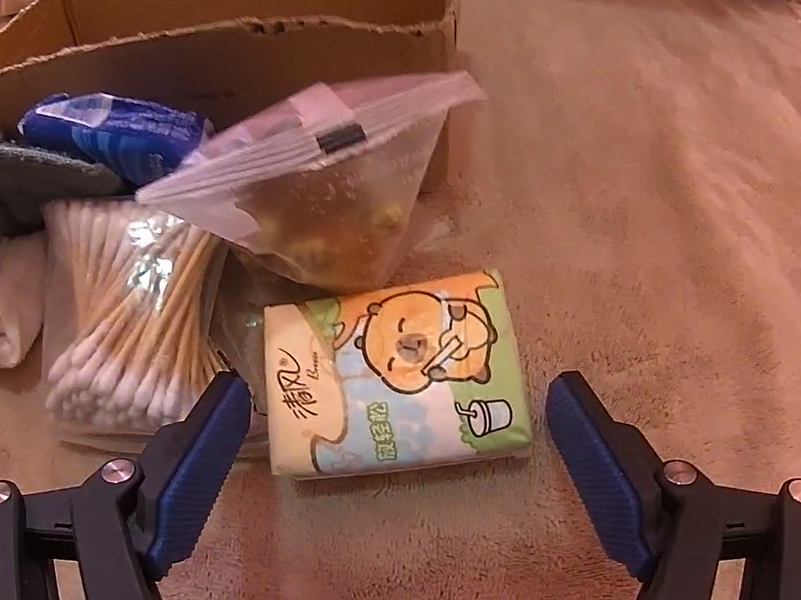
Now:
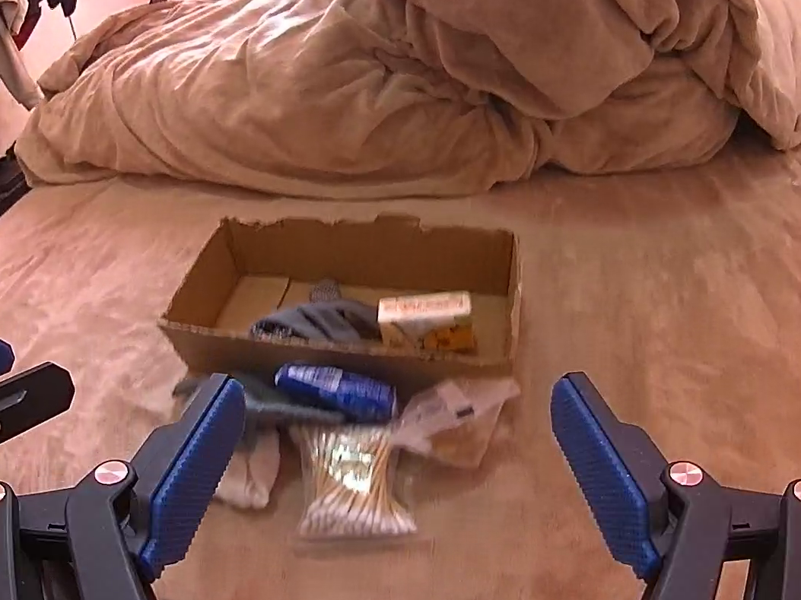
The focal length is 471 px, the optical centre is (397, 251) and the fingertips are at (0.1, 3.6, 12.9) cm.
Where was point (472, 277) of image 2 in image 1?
[392, 14]
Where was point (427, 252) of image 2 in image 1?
out of view
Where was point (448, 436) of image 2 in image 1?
[306, 205]
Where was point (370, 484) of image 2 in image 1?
[162, 320]
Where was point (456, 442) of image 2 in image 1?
[327, 226]
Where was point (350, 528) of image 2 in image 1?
[122, 414]
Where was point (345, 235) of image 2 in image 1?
out of view
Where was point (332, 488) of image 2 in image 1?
[92, 327]
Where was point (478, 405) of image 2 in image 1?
[373, 125]
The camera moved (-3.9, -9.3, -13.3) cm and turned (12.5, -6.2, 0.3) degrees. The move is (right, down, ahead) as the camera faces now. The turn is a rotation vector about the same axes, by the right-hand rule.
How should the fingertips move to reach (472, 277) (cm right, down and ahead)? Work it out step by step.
In image 1: (392, 14)
Lens distortion: too large to triangulate
Depth by eye ≈ 37.7 cm
Right of the camera = (x - centre x) · depth / focal length = (472 - 397) · 37.7 / 471 = 6.0 cm
Down from the camera = (y - centre y) · depth / focal length = (277 - 251) · 37.7 / 471 = 2.1 cm
Offset = (right, down, depth) - fingertips = (6.0, 2.1, 37.7) - (0.1, 3.6, 12.9) = (5.9, -1.5, 24.8) cm
Between the fingers? no
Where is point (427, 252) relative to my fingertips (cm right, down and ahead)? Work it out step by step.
In image 1: out of view, so can't triangulate
Depth by eye ≈ 37.2 cm
Right of the camera = (x - centre x) · depth / focal length = (427 - 397) · 37.2 / 471 = 2.4 cm
Down from the camera = (y - centre y) · depth / focal length = (252 - 251) · 37.2 / 471 = 0.1 cm
Offset = (right, down, depth) - fingertips = (2.4, 0.1, 37.2) - (0.1, 3.6, 12.9) = (2.3, -3.5, 24.3) cm
Between the fingers? no
